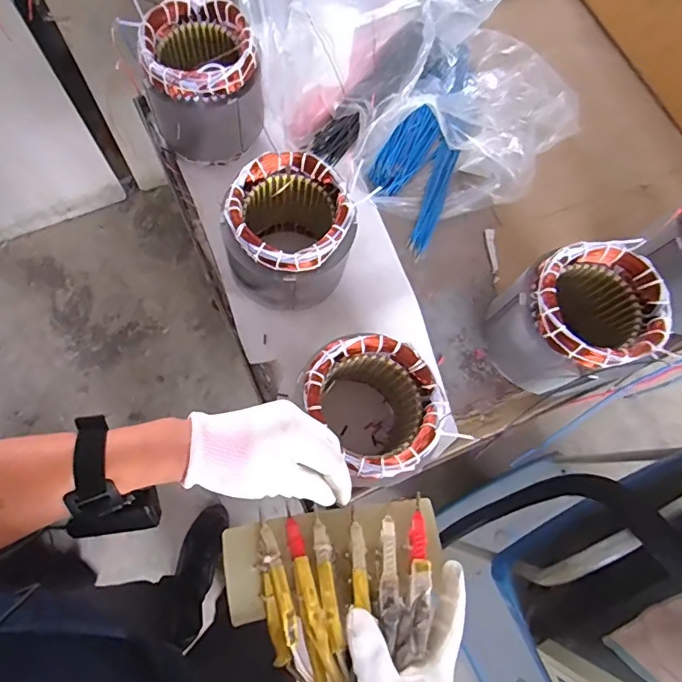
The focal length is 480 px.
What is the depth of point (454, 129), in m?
0.62
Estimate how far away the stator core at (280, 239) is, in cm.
59.6
